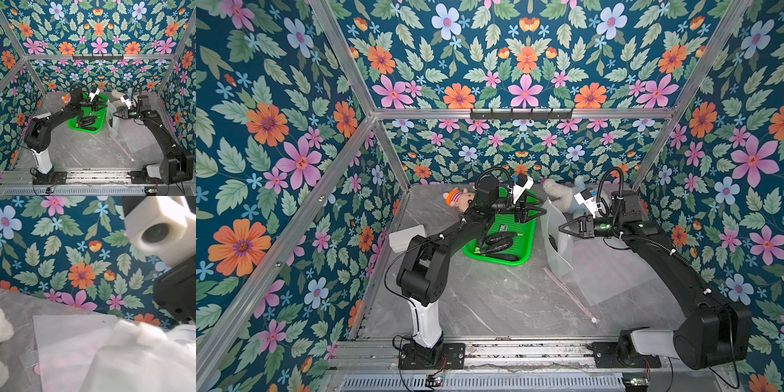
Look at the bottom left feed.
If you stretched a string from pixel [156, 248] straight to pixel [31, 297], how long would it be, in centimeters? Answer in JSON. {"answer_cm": 54.7}
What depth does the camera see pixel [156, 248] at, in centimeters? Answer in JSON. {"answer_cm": 15.5}
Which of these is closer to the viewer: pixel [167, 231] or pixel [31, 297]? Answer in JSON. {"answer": "pixel [167, 231]"}
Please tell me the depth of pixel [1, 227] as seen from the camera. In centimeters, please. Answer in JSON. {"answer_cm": 62.4}
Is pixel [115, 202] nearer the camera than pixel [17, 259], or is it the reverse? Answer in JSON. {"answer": "pixel [115, 202]"}
